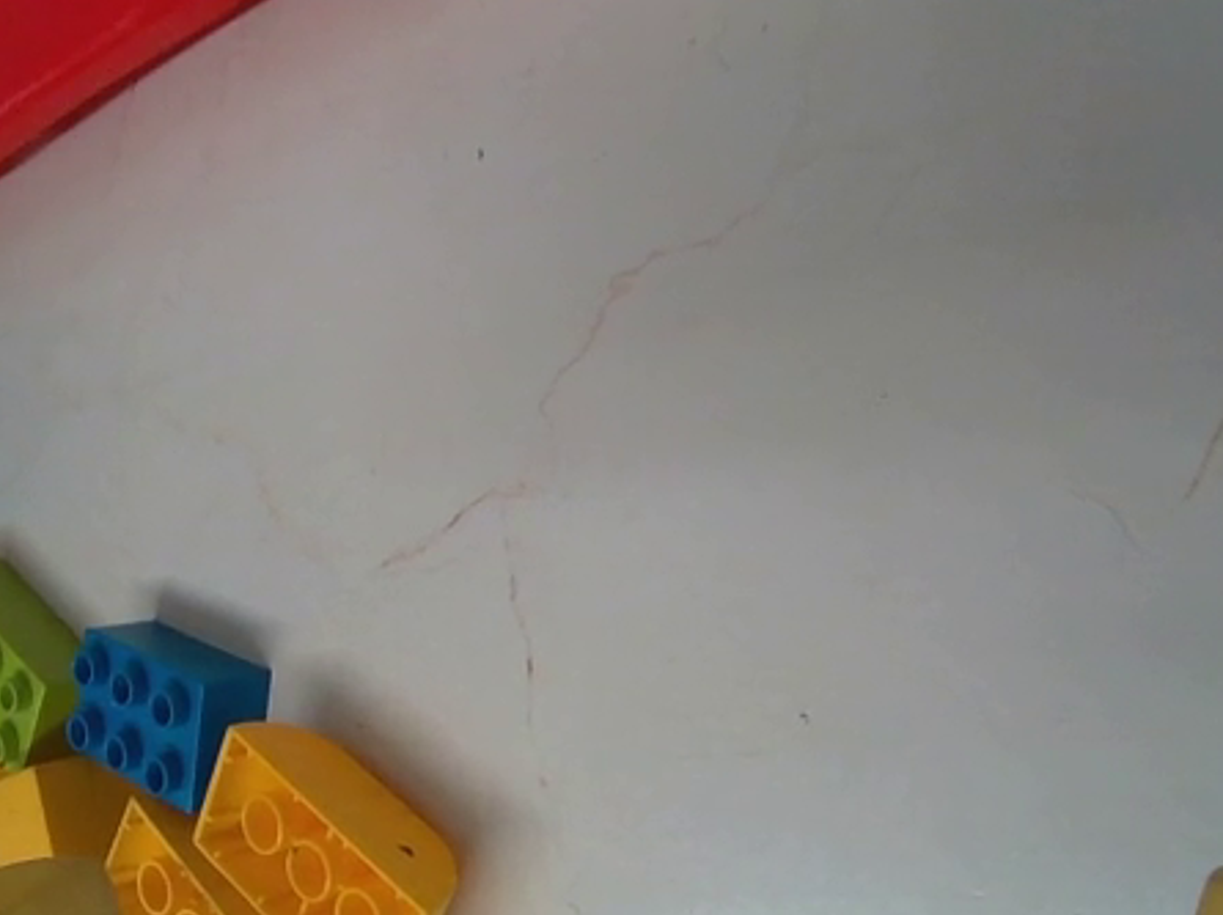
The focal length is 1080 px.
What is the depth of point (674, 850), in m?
0.198
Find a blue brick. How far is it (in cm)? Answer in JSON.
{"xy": [160, 696], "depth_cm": 24.3}
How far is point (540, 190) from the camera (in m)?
0.207
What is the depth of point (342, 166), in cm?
23.5
